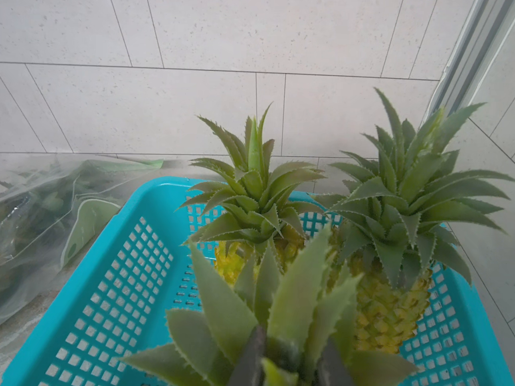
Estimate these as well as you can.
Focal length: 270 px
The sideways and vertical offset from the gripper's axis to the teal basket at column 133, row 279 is 17.6cm to the left and 13.8cm down.
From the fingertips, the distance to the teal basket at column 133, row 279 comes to 27.7cm.
